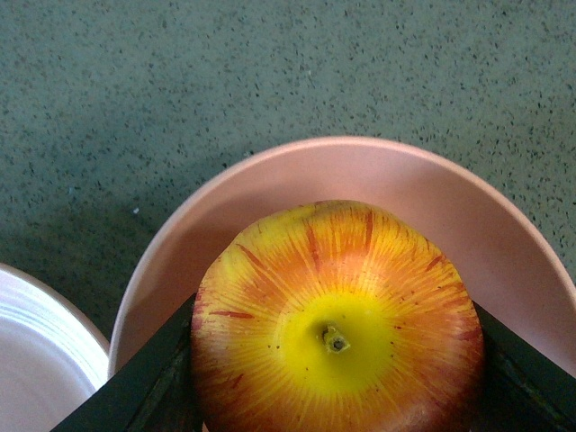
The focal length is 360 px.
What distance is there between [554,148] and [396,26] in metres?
0.104

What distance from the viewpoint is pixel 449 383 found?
0.067 metres

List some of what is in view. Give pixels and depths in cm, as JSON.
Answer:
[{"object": "apple", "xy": [335, 314], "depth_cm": 7.2}]

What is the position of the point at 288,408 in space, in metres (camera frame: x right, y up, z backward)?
(0.000, -0.034, -0.065)

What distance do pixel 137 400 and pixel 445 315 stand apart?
2.32 inches

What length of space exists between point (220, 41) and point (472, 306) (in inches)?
7.05

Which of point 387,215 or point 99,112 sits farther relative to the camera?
point 99,112

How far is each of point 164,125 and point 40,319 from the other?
0.099 m

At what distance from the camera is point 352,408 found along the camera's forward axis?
0.065m

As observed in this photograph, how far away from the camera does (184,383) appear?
74mm

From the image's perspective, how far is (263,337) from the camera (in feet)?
0.227

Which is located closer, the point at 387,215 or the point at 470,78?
the point at 387,215

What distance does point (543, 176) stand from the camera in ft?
0.570

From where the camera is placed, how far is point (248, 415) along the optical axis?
65 mm

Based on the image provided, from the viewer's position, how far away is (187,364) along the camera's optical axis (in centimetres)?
7.5

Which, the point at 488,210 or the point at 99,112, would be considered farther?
the point at 99,112

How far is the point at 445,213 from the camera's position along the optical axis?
0.394ft

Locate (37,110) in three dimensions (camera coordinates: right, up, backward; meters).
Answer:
(-0.123, 0.054, -0.175)
